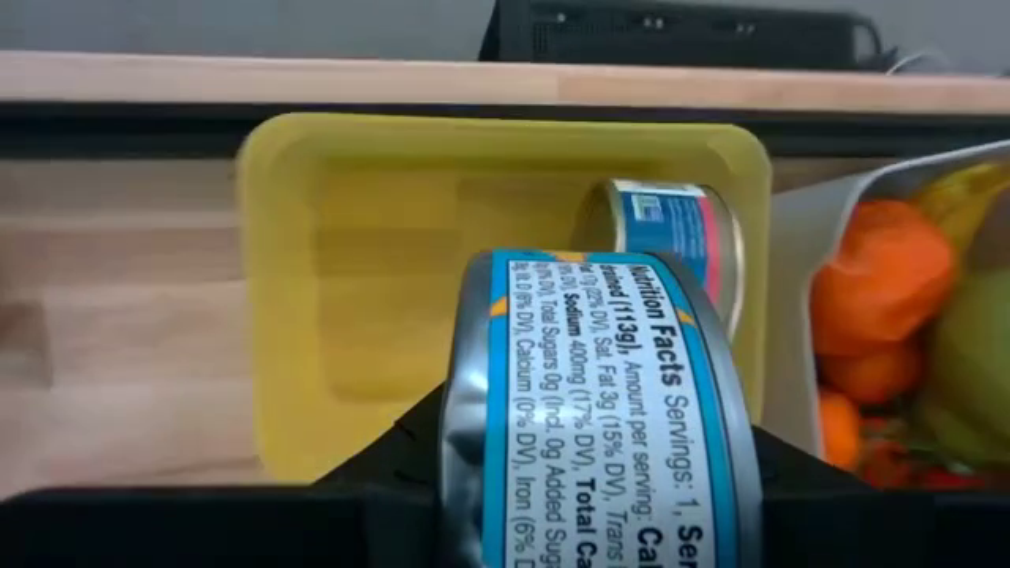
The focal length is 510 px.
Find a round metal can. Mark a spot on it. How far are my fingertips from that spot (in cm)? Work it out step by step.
Where the fingertips would meet: pixel (556, 378), depth ≈ 11.0 cm
Round metal can: pixel (608, 418), depth ≈ 6.1 cm
Ahead = object depth - fingertip depth = 6.1 - 11.0 = -4.9 cm
Right of the fingertips ≈ 0.2 cm
Down from the fingertips ≈ -0.4 cm
Total distance = √(ahead² + right² + down²) = √((-4.9)² + 0.2² + (-0.4)²) = 4.9 cm
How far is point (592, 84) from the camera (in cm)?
24.4
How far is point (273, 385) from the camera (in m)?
0.174
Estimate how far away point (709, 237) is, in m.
0.173
